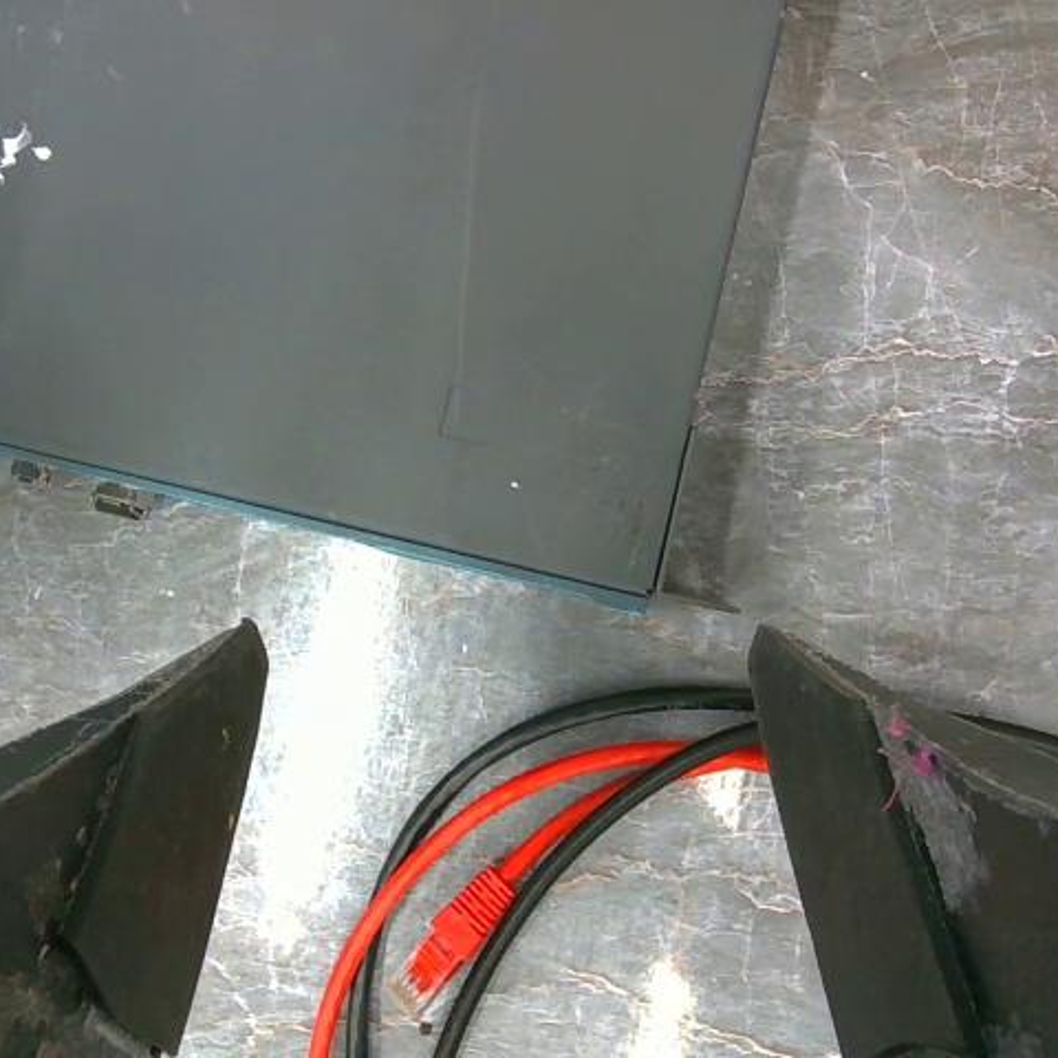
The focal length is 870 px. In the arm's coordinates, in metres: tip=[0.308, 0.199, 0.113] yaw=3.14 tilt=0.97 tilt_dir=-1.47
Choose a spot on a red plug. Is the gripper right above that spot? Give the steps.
Red plug: at (466, 924)
Spot straight below the gripper: (561, 635)
Offset right in the picture ≈ -0.025 m
Offset up in the picture ≈ -0.077 m
Picture right, in the arm's axes = (cos(yaw), sin(yaw)) = (cos(3.14), sin(3.14)) = (-1.000, 0.002)
Picture up, in the arm's axes = (-sin(yaw), cos(yaw)) = (-0.002, -1.000)
Move = offset right × picture right + offset up × picture up = -0.025 × (-1.000, 0.002) + (-0.077) × (-0.002, -1.000) = (0.025, 0.077) m
New position = tip + move = (0.308, 0.199) + (0.025, 0.077) = (0.333, 0.276) m
Length of the move = √(0.025² + 0.077²) = 0.081 m
Lined up (within 0.02 m)? 0.081 ≥ 0.02, so no
